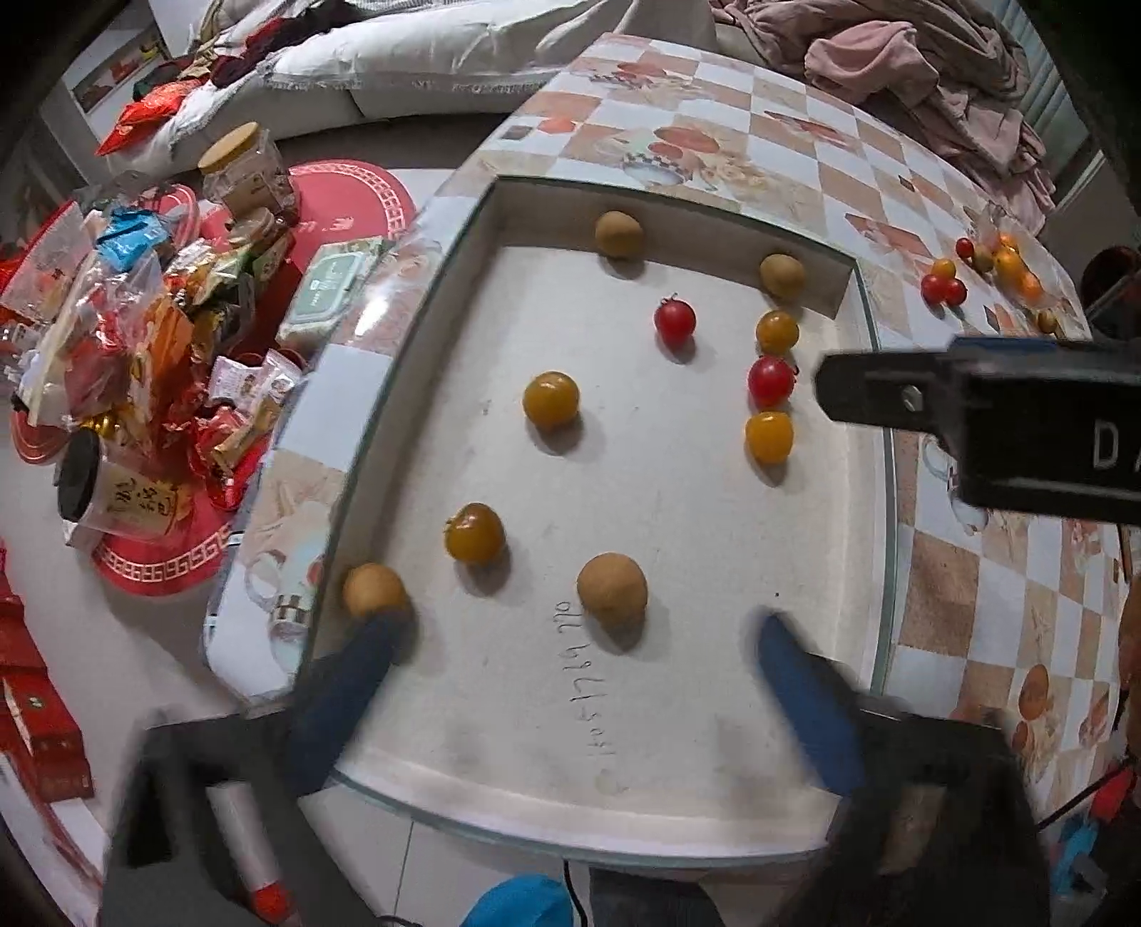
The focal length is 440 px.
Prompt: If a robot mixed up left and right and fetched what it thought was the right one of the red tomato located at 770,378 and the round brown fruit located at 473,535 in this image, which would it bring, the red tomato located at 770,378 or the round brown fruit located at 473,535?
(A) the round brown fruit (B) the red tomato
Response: A

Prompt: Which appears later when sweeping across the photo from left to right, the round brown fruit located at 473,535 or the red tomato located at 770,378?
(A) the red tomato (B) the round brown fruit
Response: A

